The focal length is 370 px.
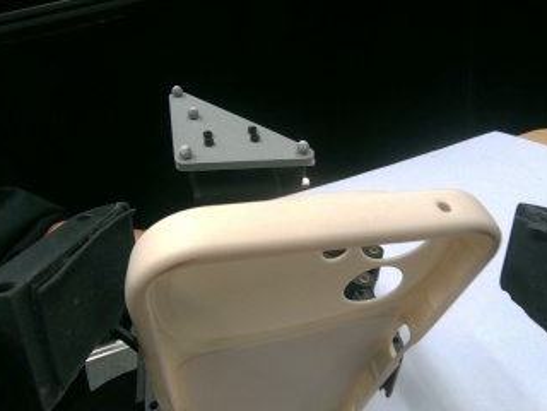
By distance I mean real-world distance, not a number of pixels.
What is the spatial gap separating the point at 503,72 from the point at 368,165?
605 millimetres

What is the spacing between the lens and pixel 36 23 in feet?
2.888

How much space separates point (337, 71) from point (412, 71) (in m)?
0.282

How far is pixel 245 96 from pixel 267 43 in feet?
0.529

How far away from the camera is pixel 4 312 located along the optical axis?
5.7 cm

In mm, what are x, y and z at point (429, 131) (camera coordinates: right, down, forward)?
(576, -274, 1343)

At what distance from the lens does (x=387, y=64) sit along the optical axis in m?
1.200

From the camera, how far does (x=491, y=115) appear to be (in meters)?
1.379

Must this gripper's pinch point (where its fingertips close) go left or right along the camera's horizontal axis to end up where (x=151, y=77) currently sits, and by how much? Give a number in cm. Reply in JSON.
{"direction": "left", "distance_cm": 33.8}

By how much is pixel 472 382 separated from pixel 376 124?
1134mm

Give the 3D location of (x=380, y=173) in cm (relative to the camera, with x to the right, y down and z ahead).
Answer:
(15.9, -4.7, 54.7)

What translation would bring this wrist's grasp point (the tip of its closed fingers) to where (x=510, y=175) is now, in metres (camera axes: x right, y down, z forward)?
(0.284, -0.044, 0.341)

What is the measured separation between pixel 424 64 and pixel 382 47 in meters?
0.180

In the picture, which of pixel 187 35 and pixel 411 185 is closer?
pixel 411 185

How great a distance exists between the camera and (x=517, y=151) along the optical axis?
0.508 m

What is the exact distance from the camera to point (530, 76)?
4.371ft

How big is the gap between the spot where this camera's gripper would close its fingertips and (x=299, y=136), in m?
1.120

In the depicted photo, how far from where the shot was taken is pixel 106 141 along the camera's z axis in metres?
1.028

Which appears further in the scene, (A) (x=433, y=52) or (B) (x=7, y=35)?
(A) (x=433, y=52)

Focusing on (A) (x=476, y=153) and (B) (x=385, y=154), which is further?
(B) (x=385, y=154)

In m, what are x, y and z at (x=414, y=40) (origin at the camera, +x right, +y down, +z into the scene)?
(0.462, -0.541, 1.195)

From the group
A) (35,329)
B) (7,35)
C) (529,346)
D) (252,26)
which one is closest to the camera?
(35,329)

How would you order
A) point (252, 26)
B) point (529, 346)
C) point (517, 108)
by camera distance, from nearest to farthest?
1. point (529, 346)
2. point (252, 26)
3. point (517, 108)

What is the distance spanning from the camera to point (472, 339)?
262 millimetres

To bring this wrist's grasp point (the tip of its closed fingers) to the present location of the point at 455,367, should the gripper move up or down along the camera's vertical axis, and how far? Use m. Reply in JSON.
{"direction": "down", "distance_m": 0.103}

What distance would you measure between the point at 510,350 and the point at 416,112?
118.9 cm

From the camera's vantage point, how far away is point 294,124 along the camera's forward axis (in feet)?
3.879
